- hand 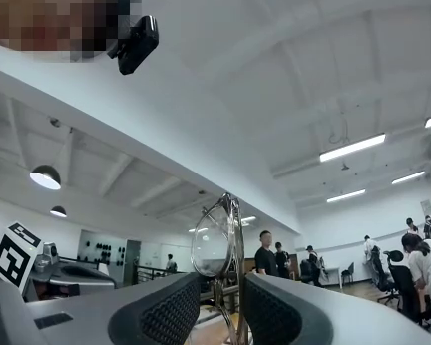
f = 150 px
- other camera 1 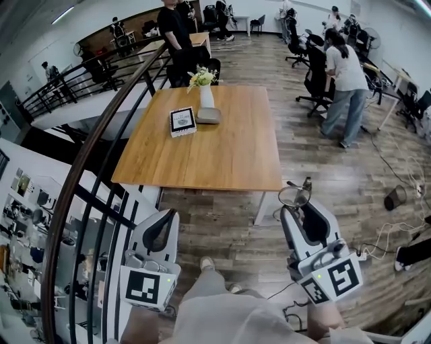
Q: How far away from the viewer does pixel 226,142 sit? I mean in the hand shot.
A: About 2.38 m.
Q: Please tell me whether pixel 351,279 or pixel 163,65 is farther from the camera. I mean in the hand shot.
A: Pixel 351,279.
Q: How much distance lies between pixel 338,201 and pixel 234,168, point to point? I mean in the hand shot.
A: About 4.88 m.
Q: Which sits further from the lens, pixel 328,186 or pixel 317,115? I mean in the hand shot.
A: Pixel 328,186.
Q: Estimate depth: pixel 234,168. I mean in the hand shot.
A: About 2.31 m.
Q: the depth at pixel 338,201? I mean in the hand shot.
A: About 4.51 m.
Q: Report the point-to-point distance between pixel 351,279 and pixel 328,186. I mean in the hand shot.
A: About 3.44 m.
